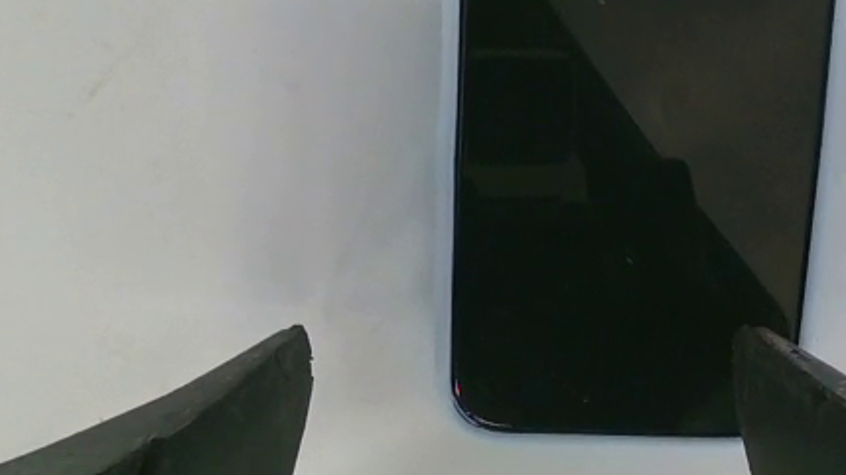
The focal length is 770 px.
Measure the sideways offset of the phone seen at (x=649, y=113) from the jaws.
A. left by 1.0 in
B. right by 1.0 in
B. right by 1.0 in
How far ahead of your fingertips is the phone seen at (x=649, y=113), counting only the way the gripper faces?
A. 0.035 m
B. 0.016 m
A. 0.035 m
